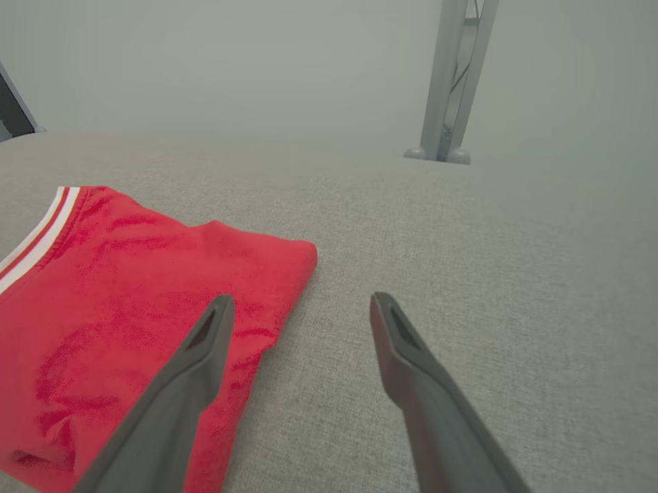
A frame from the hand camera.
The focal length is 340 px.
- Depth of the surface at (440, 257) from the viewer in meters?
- around 0.240 m
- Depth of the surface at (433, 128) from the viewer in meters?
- around 0.625 m
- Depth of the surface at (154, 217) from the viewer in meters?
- around 0.239 m
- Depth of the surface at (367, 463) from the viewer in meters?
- around 0.147 m
